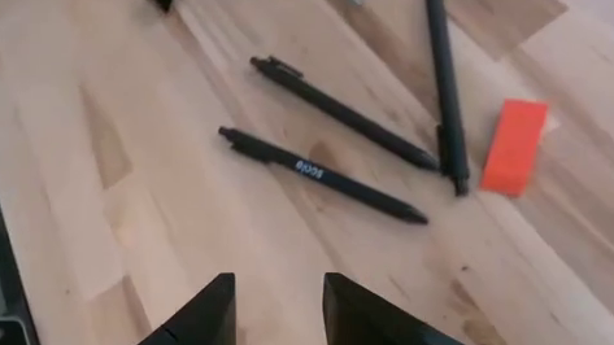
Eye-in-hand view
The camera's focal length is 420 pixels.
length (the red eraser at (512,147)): 48mm
